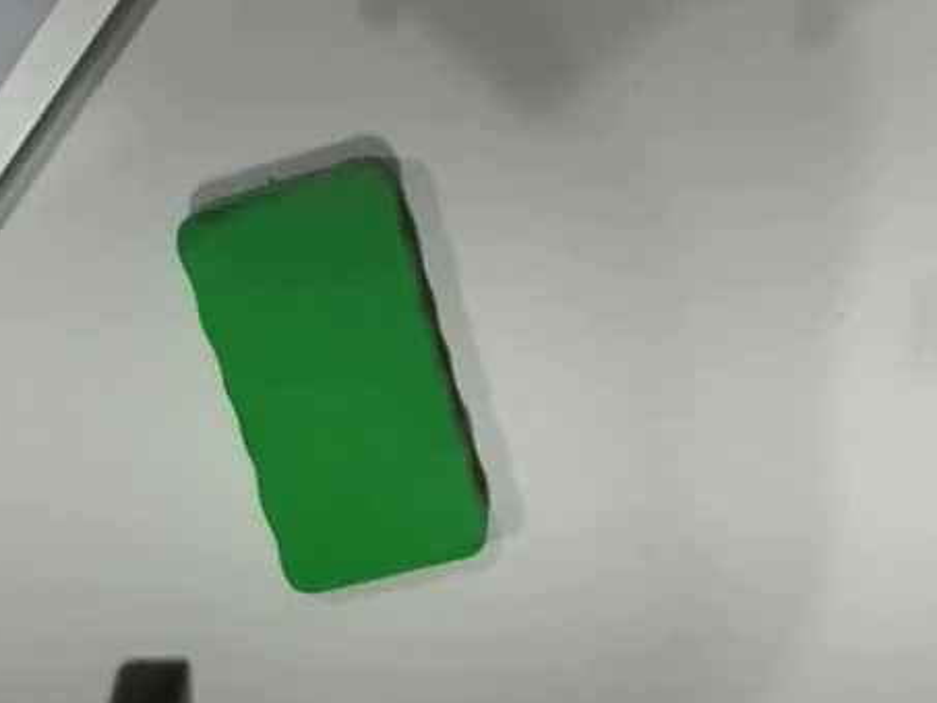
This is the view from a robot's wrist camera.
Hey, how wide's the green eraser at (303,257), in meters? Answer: 0.054 meters
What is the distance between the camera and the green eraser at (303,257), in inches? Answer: 14.6 inches
